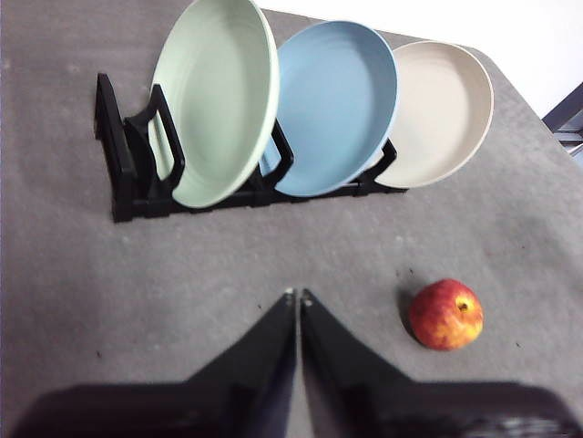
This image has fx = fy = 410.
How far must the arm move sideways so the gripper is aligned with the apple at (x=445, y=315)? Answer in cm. right by 15.5
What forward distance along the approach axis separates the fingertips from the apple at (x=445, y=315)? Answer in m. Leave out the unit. 0.258
